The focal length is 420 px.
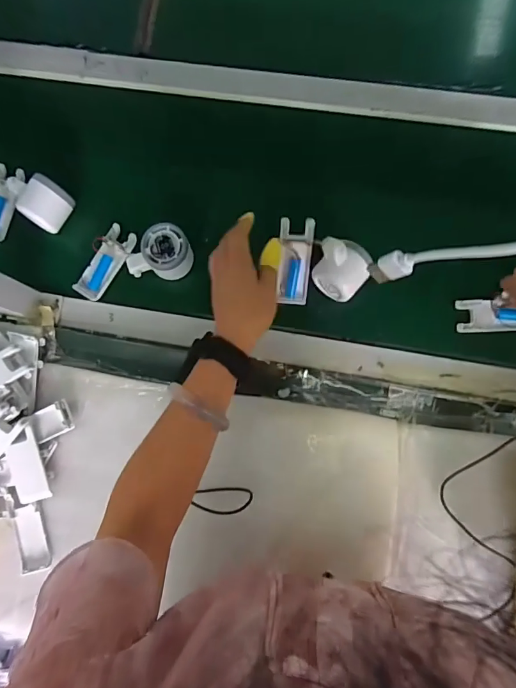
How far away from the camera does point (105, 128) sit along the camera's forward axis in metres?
0.687

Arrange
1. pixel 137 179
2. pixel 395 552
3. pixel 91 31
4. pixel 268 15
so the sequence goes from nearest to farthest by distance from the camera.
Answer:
pixel 395 552 < pixel 268 15 < pixel 137 179 < pixel 91 31

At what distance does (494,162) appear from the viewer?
0.735 meters

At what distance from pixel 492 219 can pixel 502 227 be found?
0.022 m

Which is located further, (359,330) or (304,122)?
(304,122)

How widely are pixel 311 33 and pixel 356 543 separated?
0.656 metres

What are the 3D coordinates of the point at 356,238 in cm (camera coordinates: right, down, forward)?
(19.5, -20.4, 87.2)

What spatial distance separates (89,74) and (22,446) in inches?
20.69

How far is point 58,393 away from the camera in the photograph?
0.541 meters

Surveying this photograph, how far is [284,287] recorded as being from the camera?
1.774ft

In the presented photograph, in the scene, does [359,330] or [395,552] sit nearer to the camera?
[395,552]

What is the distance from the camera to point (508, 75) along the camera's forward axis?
46.04 inches

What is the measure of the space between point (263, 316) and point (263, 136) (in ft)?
1.682

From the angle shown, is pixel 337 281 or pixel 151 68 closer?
pixel 337 281

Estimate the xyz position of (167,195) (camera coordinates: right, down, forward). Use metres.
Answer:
(-0.167, -0.268, 0.789)

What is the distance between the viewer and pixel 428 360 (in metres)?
0.545

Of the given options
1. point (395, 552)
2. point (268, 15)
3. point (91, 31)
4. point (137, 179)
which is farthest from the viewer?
point (91, 31)

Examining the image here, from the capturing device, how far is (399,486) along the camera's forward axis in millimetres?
512

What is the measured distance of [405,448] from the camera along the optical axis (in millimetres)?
520

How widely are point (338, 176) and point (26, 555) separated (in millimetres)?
812

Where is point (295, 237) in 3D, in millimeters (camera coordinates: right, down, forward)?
(43, -124, 519)

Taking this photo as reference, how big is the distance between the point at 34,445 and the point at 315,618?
1.270ft

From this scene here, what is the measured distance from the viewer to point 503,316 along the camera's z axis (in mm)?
537
